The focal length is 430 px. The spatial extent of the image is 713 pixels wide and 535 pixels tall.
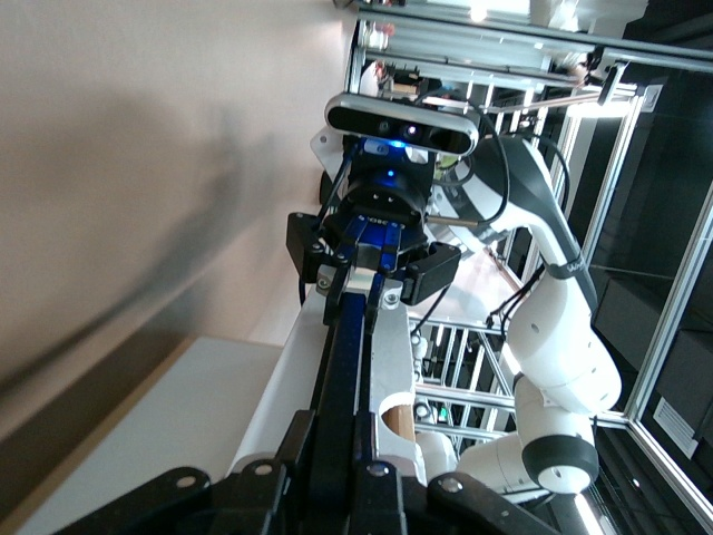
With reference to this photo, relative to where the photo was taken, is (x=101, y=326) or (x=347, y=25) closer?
(x=101, y=326)

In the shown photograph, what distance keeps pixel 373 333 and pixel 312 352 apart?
0.150 feet

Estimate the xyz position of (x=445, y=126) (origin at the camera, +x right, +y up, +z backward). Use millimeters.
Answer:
(59, 101, -298)

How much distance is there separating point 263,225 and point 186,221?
0.259 meters

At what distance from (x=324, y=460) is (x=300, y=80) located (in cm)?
68.8

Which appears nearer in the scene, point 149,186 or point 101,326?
point 101,326

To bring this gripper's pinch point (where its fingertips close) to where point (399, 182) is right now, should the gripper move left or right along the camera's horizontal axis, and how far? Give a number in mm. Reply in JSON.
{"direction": "right", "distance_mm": 41}

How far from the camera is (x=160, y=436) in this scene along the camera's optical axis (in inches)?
10.98

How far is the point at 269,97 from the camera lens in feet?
1.814

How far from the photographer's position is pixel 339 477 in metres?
0.133

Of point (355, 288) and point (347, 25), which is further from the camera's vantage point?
point (347, 25)

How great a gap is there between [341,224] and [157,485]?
9.43 inches

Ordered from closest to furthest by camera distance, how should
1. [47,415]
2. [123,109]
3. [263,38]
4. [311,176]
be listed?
[47,415] → [123,109] → [263,38] → [311,176]

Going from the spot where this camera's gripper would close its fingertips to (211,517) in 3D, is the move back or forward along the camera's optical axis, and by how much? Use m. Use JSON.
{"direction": "back", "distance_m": 0.058}

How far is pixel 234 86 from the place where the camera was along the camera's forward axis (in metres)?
0.429

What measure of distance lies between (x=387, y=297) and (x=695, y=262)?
4.865ft

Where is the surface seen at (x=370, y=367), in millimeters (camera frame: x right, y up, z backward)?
(5, -48, -217)

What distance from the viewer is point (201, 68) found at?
351mm

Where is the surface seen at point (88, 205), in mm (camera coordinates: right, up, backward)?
(-152, 37, -240)

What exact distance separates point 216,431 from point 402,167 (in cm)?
23.8

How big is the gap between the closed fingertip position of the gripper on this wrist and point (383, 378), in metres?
0.073

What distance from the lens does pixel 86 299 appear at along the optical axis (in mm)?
251

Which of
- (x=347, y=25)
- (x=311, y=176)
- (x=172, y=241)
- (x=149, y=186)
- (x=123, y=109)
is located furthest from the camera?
(x=347, y=25)

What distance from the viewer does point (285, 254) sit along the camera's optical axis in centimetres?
81.5

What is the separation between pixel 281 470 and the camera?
0.118m

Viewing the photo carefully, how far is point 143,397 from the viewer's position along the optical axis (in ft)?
1.025

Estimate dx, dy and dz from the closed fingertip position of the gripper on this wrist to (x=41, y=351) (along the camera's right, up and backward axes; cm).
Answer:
(-15.4, 2.1, -5.7)
